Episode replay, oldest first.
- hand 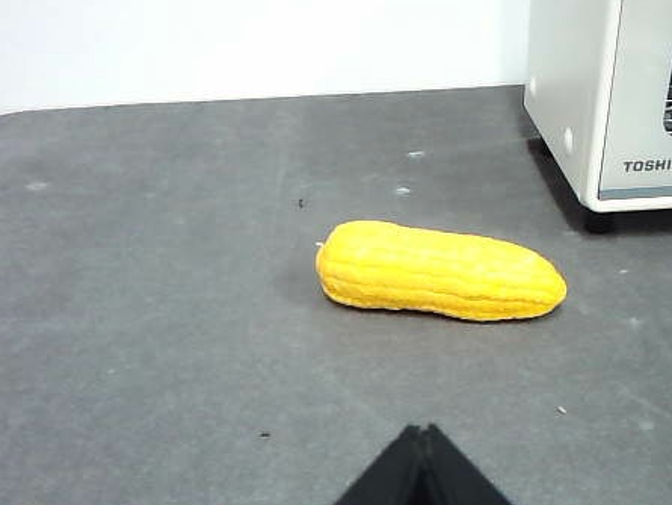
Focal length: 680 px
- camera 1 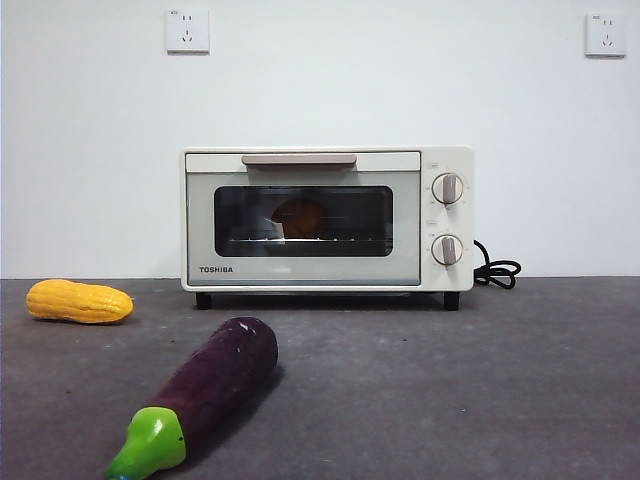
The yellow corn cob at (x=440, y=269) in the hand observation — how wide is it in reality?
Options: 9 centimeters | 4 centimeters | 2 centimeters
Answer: 4 centimeters
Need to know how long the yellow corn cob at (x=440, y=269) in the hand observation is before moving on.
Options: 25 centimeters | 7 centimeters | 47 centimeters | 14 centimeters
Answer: 14 centimeters
